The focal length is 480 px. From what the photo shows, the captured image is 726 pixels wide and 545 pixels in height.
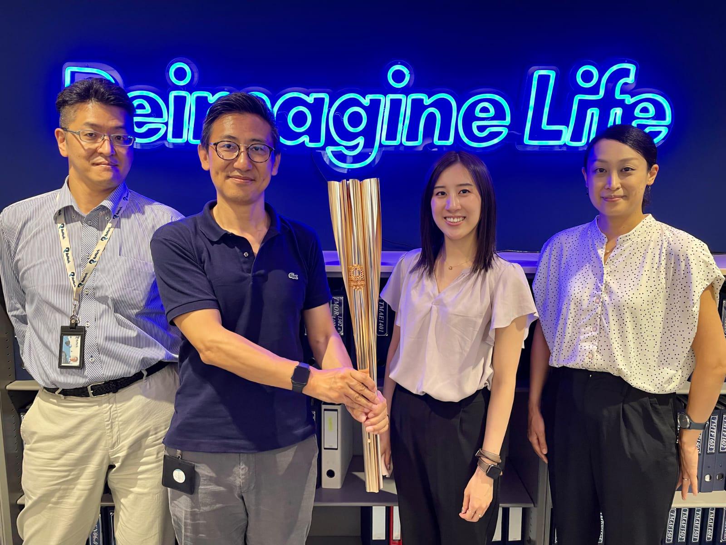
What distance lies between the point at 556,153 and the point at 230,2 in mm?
1821

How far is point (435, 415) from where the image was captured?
60.9 inches

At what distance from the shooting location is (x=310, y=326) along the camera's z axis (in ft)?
4.94

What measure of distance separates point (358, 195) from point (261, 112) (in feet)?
1.24

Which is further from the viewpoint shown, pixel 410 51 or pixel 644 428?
pixel 410 51

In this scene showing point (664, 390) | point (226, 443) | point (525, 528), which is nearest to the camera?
point (226, 443)

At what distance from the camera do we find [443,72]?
244cm

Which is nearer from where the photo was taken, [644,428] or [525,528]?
[644,428]

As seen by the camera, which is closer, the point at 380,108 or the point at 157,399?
the point at 157,399

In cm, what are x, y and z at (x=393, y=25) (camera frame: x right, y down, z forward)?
(15, -124, 241)

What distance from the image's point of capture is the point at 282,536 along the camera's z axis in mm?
1383

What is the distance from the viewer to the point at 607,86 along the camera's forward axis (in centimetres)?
243

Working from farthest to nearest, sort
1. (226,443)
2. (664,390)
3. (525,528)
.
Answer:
(525,528), (664,390), (226,443)

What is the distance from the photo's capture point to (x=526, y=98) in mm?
2430

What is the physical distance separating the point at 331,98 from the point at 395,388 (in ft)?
4.98

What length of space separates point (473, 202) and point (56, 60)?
2.24 meters

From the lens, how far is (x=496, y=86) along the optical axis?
246 cm

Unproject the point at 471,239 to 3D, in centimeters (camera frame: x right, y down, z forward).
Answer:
(36, -11, 159)

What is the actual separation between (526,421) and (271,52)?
2.16m

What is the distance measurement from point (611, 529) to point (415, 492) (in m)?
0.65

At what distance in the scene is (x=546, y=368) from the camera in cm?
177

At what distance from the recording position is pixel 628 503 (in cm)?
154

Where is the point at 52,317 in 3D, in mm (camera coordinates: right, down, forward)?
(-1008, 145, 1556)
